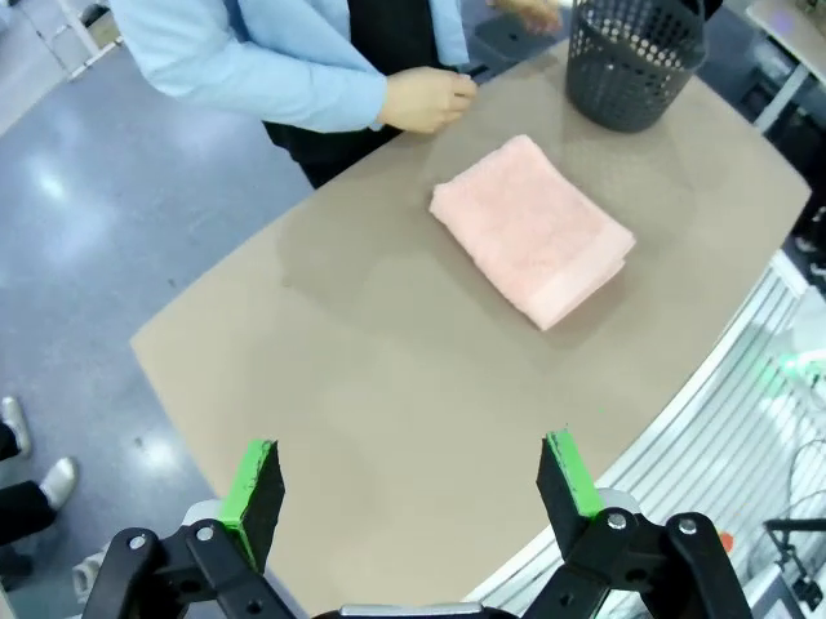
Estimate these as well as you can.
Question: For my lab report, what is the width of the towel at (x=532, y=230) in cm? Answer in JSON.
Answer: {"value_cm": 24.4}

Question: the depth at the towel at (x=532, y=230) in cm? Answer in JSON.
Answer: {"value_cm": 61.9}

